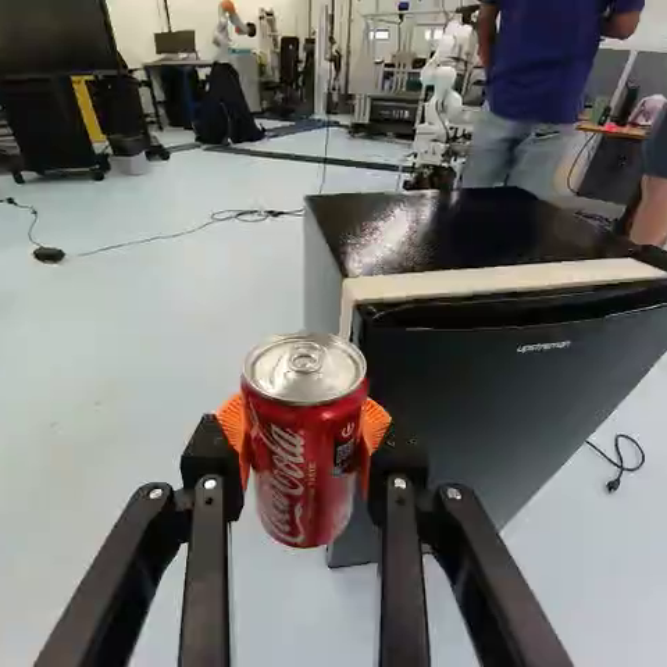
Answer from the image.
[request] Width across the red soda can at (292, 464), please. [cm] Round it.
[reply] 5
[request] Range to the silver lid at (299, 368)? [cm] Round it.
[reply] 14
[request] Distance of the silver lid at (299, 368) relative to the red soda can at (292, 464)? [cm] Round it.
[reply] 4
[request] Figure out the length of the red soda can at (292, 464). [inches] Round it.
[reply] 4
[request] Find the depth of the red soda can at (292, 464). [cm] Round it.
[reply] 14
